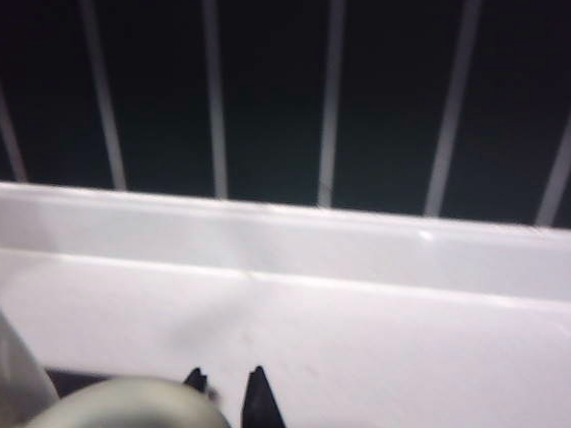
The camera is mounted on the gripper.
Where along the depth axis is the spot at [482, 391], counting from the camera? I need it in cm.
28.0 cm

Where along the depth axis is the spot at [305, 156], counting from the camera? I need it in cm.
32.3 cm

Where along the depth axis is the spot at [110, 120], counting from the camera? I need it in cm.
31.9 cm

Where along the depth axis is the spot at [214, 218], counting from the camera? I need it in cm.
33.9 cm

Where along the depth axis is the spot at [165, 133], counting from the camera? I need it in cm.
32.3 cm

